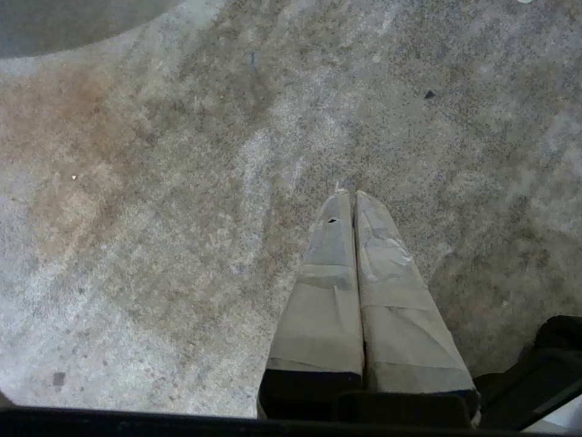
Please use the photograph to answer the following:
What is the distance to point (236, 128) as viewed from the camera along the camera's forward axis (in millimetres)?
570

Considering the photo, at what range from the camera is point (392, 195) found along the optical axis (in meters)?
0.555

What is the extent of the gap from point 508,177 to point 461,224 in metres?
0.095

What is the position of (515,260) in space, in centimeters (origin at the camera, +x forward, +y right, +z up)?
(54.5, 32.4, -6.0)

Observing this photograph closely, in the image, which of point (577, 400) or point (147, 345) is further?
point (147, 345)

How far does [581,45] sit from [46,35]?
764 mm

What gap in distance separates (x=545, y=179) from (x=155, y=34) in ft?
1.956

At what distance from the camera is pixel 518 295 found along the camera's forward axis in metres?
0.546

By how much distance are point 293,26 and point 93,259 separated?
1.464ft

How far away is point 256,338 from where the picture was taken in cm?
57.8

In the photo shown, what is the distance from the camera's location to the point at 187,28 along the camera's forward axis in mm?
572

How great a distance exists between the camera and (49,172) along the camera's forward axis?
1.949ft

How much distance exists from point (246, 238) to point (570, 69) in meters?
0.519

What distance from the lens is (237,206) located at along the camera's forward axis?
57.3 centimetres

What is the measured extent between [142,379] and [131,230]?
22.3 cm

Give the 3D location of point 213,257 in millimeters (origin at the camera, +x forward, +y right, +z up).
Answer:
(578, -113, -57)

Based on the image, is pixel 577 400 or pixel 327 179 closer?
pixel 577 400

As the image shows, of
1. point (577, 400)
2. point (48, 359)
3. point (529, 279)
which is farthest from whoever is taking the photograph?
point (48, 359)

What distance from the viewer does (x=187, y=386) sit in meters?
0.588

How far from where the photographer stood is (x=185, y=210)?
1.900 ft

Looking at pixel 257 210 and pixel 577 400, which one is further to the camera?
pixel 257 210

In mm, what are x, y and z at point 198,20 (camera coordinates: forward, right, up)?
(571, -132, 282)

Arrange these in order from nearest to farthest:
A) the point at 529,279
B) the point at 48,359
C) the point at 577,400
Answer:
the point at 577,400
the point at 529,279
the point at 48,359
